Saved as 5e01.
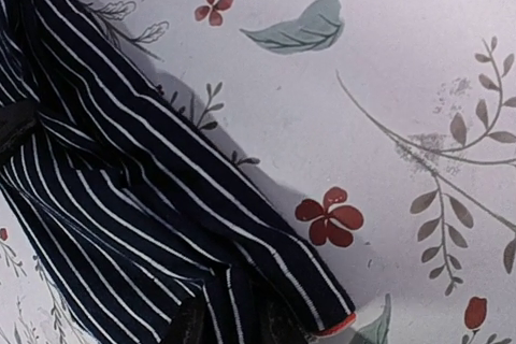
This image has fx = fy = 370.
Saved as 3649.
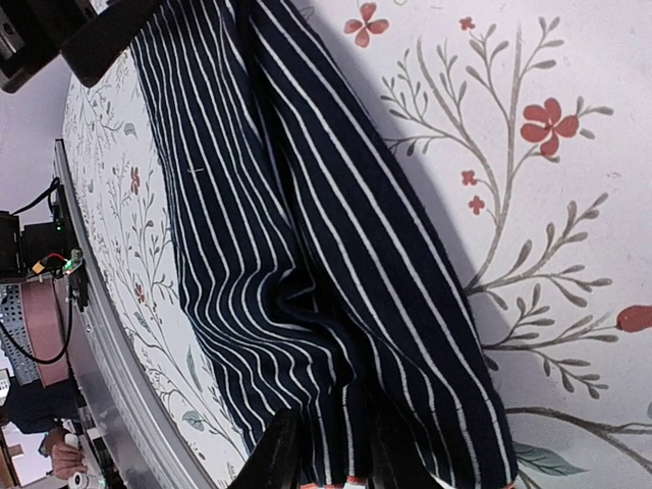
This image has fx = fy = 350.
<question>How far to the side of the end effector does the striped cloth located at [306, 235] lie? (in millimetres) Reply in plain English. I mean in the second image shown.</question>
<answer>8 mm left to line up with the striped cloth located at [306, 235].</answer>
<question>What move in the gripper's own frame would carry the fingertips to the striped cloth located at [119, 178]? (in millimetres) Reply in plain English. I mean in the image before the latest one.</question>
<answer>37 mm left, 21 mm up and 35 mm forward to get there.</answer>
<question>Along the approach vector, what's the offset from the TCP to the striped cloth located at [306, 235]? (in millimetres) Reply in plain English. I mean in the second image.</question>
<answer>Something like 30 mm.</answer>
